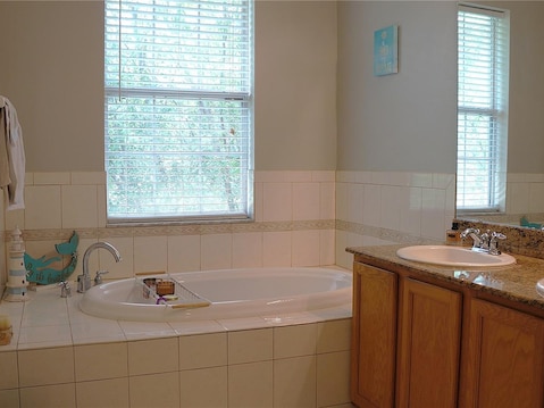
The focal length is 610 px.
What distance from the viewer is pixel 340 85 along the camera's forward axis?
4125mm

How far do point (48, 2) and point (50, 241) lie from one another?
1.37 m

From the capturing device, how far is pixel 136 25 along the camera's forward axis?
147 inches

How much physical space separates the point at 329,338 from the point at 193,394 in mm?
676

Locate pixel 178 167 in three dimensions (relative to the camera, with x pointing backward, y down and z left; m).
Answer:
(-3.91, -0.23, 0.59)

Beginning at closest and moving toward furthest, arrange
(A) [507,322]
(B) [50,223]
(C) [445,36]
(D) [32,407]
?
(A) [507,322]
(D) [32,407]
(C) [445,36]
(B) [50,223]

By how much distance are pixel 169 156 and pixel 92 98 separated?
22.6 inches

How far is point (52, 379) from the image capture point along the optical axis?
251 centimetres

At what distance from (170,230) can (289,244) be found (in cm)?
81

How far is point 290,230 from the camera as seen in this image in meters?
4.14

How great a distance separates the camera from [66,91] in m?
3.59

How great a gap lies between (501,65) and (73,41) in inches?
93.2

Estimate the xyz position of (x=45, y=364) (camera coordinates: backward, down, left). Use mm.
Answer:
(-2504, 646, 910)

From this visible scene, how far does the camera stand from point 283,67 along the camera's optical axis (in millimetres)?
4035

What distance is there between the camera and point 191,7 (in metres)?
3.86

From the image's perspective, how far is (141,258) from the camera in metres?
3.80

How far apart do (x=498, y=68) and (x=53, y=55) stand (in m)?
2.42

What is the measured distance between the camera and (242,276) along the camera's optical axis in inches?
151

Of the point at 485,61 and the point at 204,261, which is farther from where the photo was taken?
the point at 204,261

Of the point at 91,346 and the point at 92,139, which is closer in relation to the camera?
the point at 91,346

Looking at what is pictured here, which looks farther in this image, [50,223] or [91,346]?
[50,223]

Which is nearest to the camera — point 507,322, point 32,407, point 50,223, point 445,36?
point 507,322

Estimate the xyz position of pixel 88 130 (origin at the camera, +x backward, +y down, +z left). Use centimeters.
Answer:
(-364, -43, 108)
